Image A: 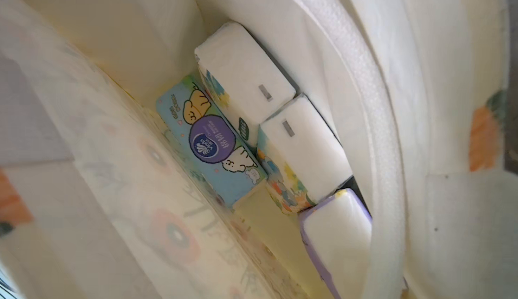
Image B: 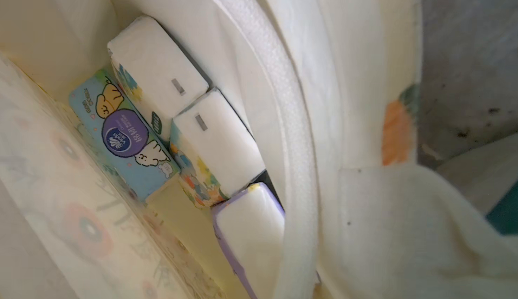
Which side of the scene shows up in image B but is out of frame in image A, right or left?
Right.
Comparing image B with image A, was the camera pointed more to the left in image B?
No.
